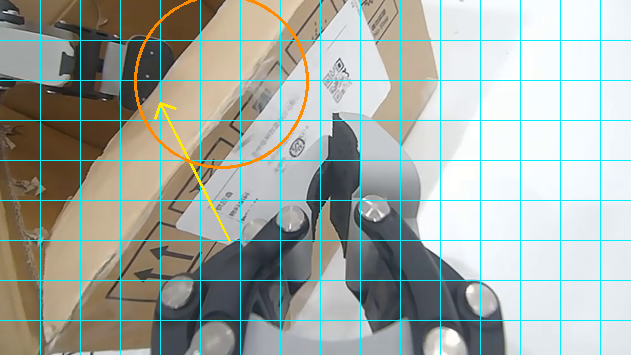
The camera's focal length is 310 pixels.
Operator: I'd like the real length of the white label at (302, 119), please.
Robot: 0.13 meters
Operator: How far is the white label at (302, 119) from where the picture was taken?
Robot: 0.15 meters
